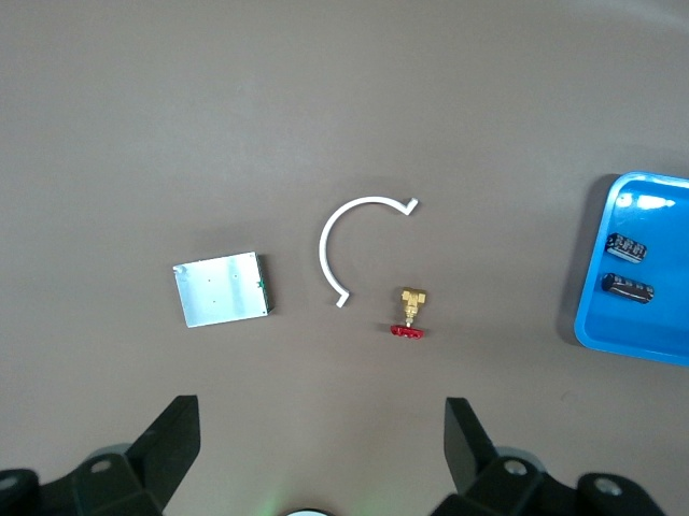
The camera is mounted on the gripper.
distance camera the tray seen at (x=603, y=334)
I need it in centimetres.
about 63.6 centimetres
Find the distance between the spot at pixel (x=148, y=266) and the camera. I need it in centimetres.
about 66.7 centimetres
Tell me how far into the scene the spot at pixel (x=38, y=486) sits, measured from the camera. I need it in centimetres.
about 10.3 centimetres
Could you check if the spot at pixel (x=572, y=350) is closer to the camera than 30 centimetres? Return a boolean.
false
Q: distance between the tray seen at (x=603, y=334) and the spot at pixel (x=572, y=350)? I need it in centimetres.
about 5.2 centimetres
